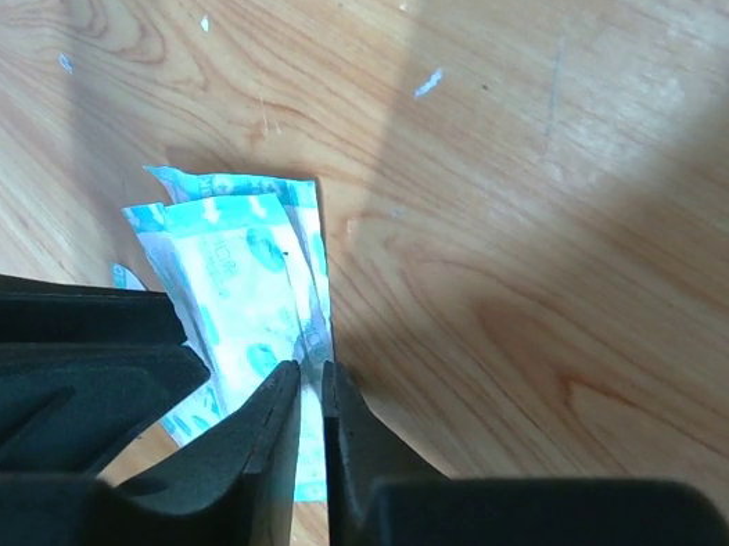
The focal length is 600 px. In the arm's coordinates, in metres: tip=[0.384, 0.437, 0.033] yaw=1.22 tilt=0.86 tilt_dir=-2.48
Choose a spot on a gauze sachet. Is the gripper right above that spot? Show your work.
Gauze sachet: at (221, 241)
Going straight down, the gripper lands at: (319, 367)
Gap right in the image ~ -0.028 m
Gap up in the image ~ 0.028 m
Image right, in the arm's axes = (cos(yaw), sin(yaw)) = (cos(1.22), sin(1.22)) = (0.344, 0.939)
Image up, in the arm's axes = (-sin(yaw), cos(yaw)) = (-0.939, 0.344)
Move = gap right * image right + gap up * image up = -0.028 * (0.344, 0.939) + 0.028 * (-0.939, 0.344) = (-0.036, -0.017) m
Target = tip + move = (0.384, 0.437) + (-0.036, -0.017) = (0.348, 0.420) m
Distance to move = sqrt((-0.036)**2 + (-0.017)**2) = 0.040 m
Lined up (within 0.02 m)? 0.040 >= 0.02, so no
